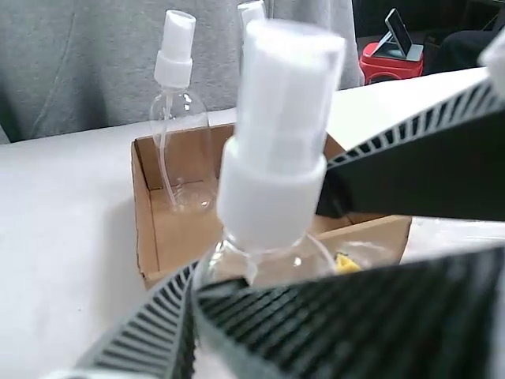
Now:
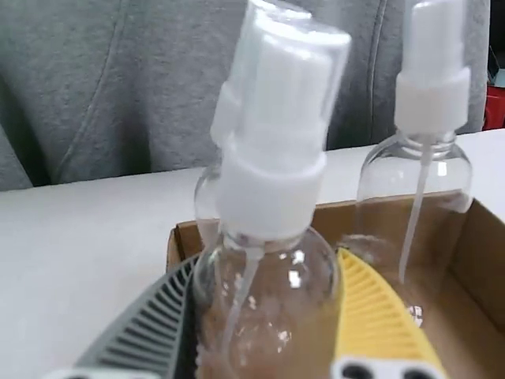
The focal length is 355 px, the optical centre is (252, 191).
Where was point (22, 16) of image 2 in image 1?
out of view
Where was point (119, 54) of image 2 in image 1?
[77, 35]
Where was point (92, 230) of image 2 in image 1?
[71, 162]
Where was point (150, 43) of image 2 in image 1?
[101, 27]
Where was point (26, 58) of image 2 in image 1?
[4, 41]
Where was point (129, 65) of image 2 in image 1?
[86, 44]
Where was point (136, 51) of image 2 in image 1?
[90, 33]
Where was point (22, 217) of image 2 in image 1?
[15, 158]
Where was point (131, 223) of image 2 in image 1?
[99, 156]
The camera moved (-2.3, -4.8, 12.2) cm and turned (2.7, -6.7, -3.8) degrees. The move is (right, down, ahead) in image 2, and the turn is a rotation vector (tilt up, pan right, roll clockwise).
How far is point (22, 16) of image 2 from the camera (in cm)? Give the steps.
Same point in image 1: out of view, so can't triangulate
Depth ≈ 27.6 cm
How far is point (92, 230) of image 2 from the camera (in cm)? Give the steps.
Same point in image 1: (71, 162)
Lens distortion: small
With the camera's turn undone = (71, 162) rotated by (-2.7, 6.7, 3.8) degrees = (123, 170)
Shift in y = 170 − 230 = -60 px
Pixels from centre = 170 − 191 = -21 px
Depth = (focal length × move down − pixels from centre × move ahead) ÷ shift = (355 × (-4.8) − (-21) × 12.2) ÷ (-60) = (-1704 − (-256.2)) ÷ (-60) = -1447.8 ÷ (-60) = 24.1 cm
